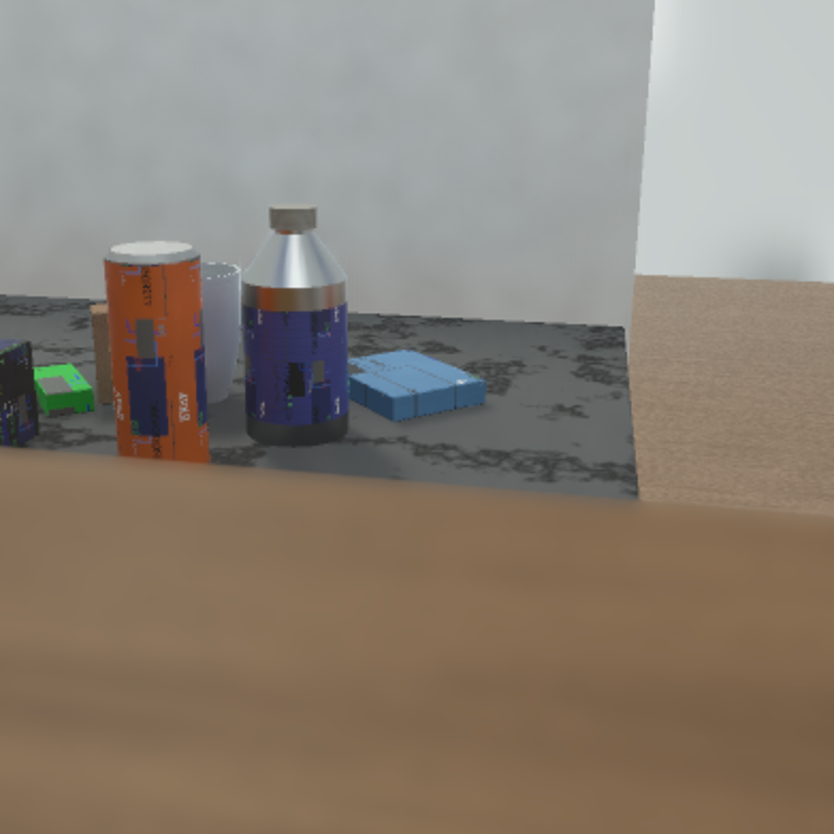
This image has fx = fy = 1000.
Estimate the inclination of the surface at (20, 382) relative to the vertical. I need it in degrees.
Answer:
~0 deg
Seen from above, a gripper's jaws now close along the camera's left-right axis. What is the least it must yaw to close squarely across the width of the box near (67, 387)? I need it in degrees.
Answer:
~30 deg
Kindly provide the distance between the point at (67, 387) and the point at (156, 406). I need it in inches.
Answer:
~6.7 in
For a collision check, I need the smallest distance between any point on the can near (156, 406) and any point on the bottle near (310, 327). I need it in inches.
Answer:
~1.7 in
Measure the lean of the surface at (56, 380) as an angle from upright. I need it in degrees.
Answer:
~90 deg
